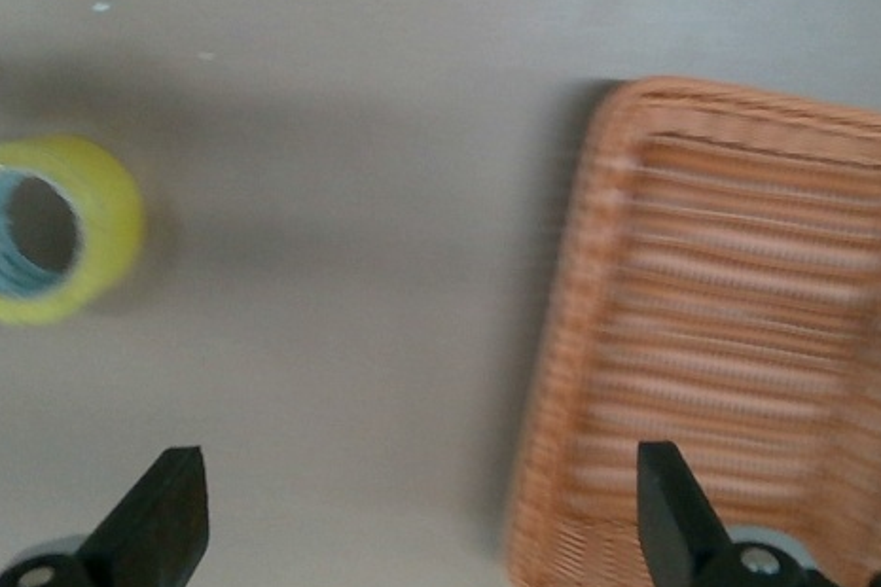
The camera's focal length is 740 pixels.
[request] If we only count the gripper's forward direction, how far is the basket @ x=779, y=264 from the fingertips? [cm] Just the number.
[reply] 29.6
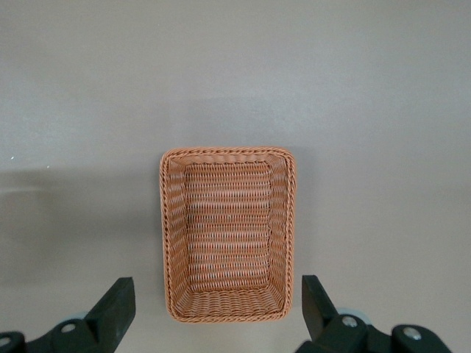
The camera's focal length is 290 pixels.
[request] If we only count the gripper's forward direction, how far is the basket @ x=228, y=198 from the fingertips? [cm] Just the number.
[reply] 39.8
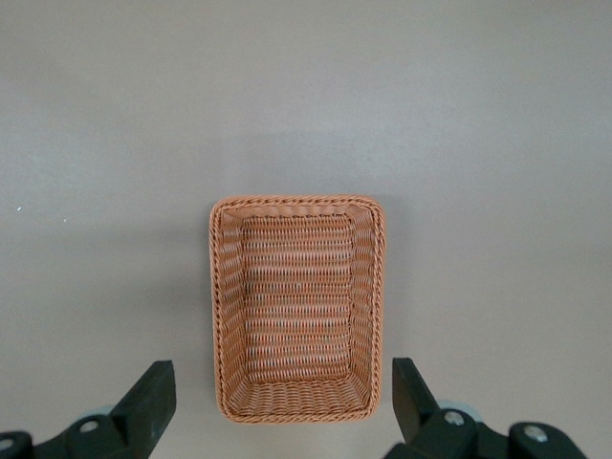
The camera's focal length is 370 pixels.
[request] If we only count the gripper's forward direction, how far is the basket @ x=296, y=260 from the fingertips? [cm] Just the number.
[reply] 40.0
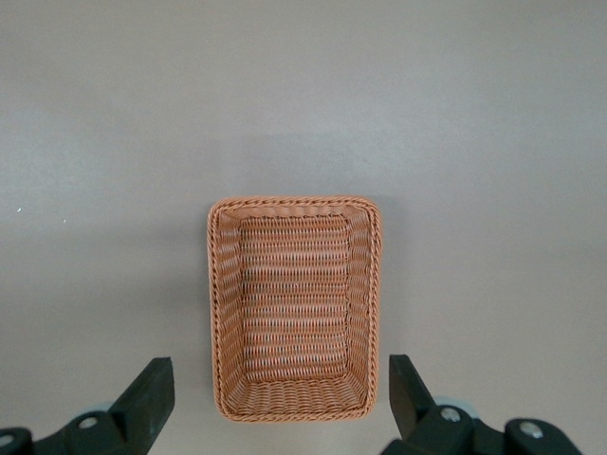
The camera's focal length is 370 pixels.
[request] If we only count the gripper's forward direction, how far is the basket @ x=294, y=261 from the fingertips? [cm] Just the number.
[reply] 40.1
